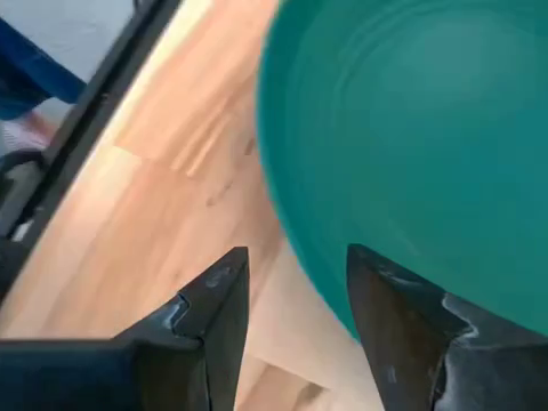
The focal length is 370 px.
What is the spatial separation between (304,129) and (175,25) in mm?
92

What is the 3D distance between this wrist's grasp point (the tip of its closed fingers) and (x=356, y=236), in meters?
0.057

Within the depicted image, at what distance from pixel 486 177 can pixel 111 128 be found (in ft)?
0.578

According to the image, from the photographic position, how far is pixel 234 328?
8.6cm

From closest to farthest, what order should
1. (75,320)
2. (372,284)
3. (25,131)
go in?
(372,284), (75,320), (25,131)

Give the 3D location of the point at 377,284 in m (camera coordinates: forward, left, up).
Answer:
(0.085, -0.023, -0.018)

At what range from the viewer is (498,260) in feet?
0.545

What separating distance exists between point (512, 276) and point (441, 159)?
5.9cm

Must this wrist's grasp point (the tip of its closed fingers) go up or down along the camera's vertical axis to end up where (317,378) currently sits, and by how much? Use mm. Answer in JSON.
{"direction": "down", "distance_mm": 53}

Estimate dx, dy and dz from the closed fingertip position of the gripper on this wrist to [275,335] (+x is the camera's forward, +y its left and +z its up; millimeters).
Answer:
(47, 6, -36)

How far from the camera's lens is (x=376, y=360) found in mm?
88

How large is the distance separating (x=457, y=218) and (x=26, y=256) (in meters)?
0.187

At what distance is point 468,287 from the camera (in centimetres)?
16.1

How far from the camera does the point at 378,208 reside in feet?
0.543

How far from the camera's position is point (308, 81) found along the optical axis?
16.8cm

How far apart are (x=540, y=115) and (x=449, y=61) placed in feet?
0.167

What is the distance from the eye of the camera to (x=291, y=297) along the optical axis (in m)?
0.161

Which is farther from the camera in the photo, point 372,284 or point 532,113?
point 532,113

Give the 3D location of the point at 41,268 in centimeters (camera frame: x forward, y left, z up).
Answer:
(15.2, 9.8, -2.7)

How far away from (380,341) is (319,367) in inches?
3.11

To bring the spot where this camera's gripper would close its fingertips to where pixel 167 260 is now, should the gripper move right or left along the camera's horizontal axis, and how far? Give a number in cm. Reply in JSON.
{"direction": "left", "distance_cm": 5.2}

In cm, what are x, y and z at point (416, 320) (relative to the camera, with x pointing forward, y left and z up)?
(6.9, -2.6, -2.1)

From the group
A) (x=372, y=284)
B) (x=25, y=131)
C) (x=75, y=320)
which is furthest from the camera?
(x=25, y=131)

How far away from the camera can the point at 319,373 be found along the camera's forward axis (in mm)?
154

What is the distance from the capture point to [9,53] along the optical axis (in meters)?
0.569

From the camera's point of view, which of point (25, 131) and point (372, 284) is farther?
point (25, 131)
